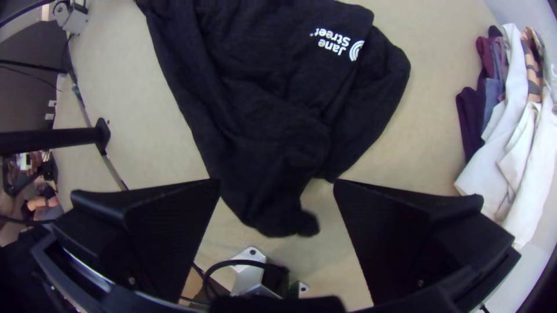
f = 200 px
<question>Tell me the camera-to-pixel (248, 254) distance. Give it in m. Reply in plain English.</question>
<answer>0.226m.</answer>
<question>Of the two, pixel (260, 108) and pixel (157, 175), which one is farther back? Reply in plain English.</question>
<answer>Pixel (157, 175) is deeper.</answer>
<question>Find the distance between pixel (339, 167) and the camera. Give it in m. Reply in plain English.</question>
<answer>0.206m or so.</answer>
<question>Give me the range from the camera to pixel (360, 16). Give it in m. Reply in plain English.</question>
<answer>Looks like 0.170m.</answer>
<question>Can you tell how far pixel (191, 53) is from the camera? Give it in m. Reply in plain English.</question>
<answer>About 0.193m from the camera.</answer>
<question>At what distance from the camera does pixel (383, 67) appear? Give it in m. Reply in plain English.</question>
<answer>0.184m or so.</answer>
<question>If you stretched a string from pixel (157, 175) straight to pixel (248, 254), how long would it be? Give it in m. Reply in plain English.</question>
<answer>Best guess: 0.163m.</answer>
